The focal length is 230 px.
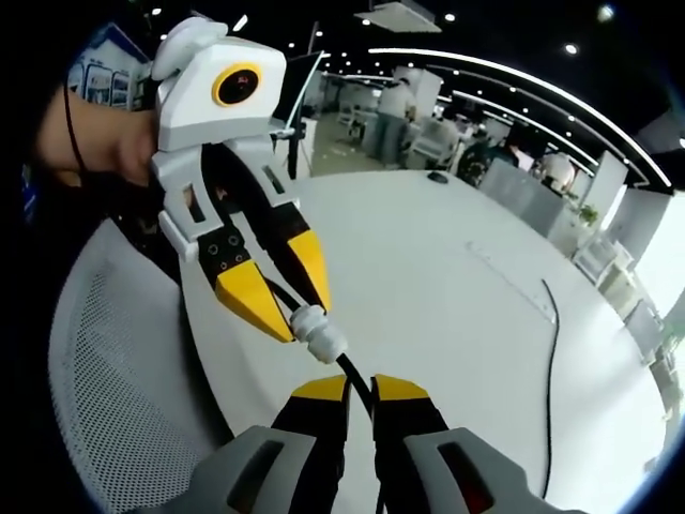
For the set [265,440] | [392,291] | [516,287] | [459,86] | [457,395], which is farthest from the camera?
[459,86]

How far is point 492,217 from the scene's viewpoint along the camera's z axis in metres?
0.72

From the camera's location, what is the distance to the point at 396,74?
3316mm

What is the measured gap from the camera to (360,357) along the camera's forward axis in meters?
0.26

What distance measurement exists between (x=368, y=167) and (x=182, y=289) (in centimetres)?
318.4

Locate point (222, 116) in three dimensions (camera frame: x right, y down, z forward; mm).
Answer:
(-70, -81, 87)

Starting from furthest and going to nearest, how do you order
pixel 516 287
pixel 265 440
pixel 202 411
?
pixel 516 287 > pixel 202 411 > pixel 265 440

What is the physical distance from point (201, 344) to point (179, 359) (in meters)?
0.04

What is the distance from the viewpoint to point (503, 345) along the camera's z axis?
30.3 centimetres

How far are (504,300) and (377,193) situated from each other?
17.45 inches

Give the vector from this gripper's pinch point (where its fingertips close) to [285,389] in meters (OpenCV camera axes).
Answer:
(-0.078, 0.072, 0.089)

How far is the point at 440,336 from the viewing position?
0.30 metres

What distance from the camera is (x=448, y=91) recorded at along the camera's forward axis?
3.85 metres

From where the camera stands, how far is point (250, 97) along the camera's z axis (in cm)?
9.3

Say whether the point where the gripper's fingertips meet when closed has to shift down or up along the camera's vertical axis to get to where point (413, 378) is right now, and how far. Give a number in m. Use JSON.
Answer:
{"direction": "down", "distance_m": 0.076}

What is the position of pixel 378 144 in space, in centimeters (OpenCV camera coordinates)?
(40.4, -195.1, 322.7)

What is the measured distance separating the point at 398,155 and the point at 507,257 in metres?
3.11

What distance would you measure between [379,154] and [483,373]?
3.64m

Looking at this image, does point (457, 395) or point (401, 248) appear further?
point (401, 248)

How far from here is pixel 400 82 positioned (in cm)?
239.4

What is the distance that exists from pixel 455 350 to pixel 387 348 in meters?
0.10

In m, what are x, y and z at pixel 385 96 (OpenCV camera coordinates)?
(0.476, -2.457, 2.591)

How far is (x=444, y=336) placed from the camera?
0.998 ft

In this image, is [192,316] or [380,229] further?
[380,229]

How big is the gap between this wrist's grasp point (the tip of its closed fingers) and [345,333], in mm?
161

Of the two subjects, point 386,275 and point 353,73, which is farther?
point 353,73

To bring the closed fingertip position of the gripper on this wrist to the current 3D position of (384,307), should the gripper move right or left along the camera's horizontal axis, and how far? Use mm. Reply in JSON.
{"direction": "right", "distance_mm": 43}
